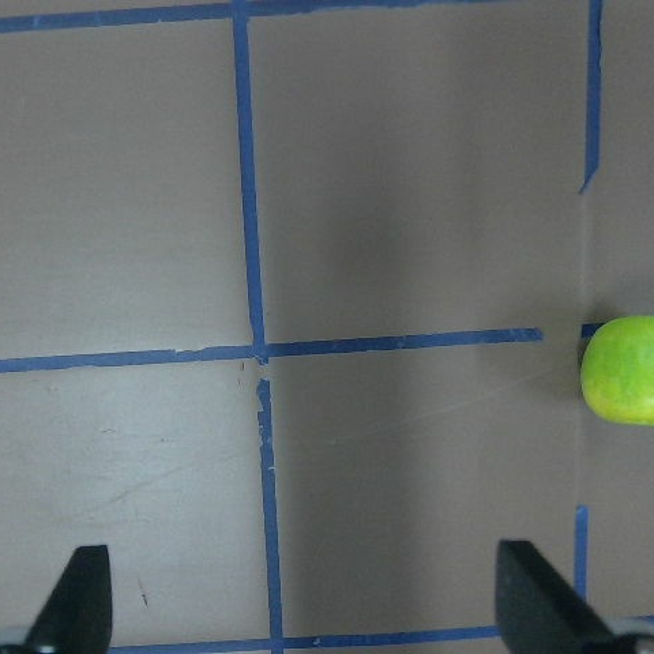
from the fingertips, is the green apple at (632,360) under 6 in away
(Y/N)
N
